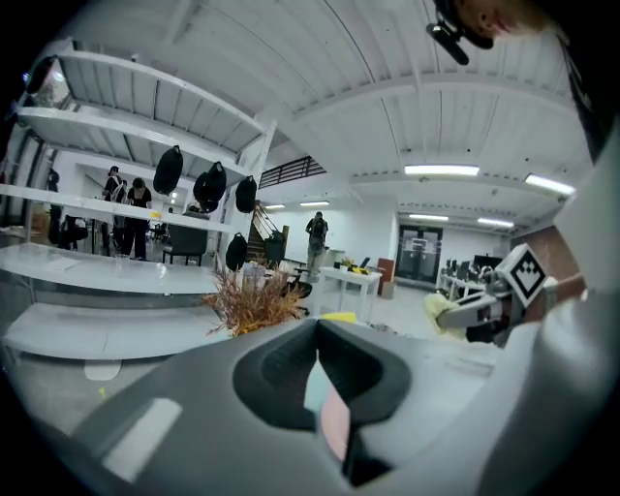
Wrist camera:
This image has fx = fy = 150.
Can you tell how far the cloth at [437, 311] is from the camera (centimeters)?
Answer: 17.9
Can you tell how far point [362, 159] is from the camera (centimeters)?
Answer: 260.2
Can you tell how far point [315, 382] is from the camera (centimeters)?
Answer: 27.6
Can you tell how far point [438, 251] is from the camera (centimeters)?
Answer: 463.3
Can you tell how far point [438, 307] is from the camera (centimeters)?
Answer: 18.1
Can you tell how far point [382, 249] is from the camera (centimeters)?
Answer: 391.3
